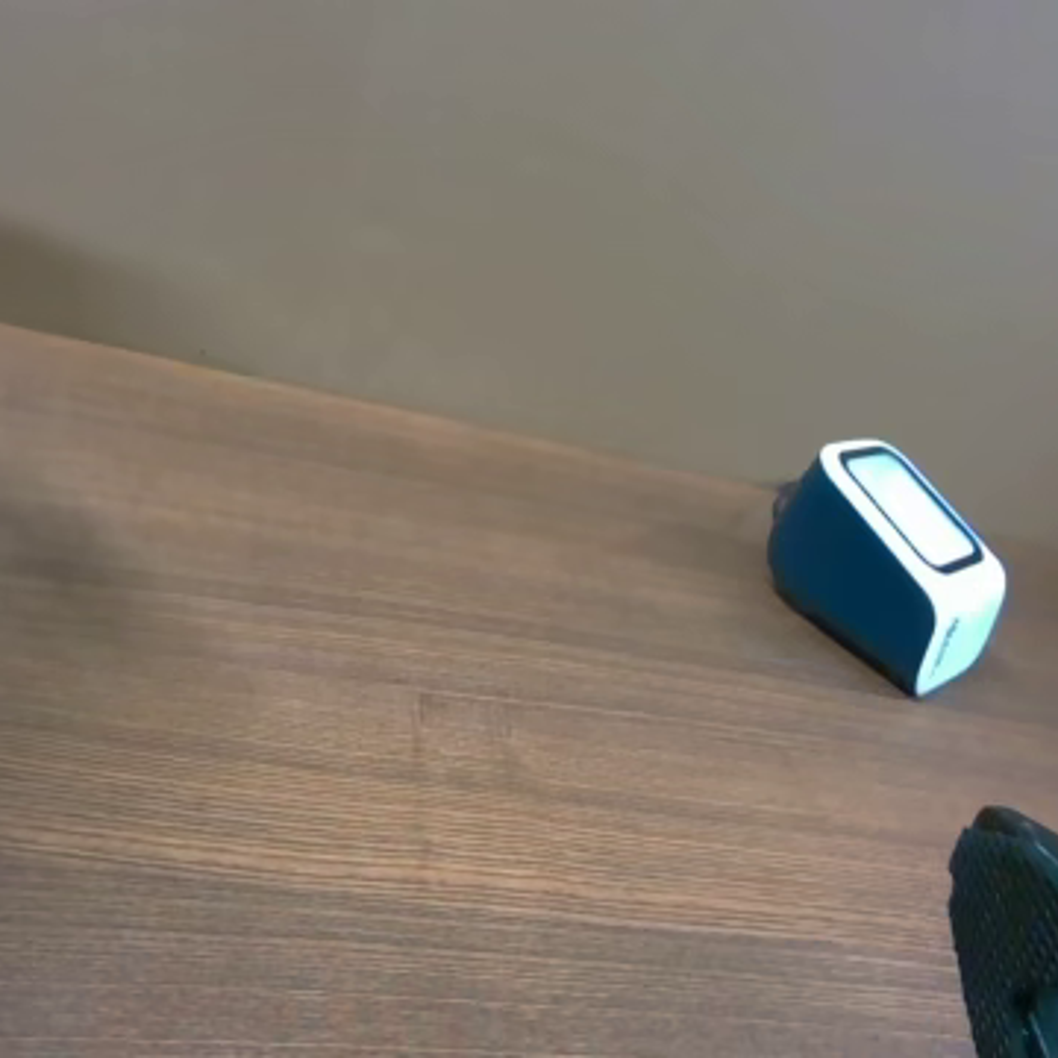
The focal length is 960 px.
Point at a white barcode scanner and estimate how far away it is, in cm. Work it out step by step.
Pixel: (883, 568)
Edge pixels: (795, 483), (981, 654)
Size in pixels = √((981 − 795)² + (654 − 483)²) = 253 px
True size ≈ 13.4 cm
Depth = focal length × true size / size in pixels = 960 × 13.4 / 253 = 50.8 cm
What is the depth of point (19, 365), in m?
0.527
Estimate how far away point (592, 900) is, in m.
0.319
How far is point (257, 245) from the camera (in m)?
0.569
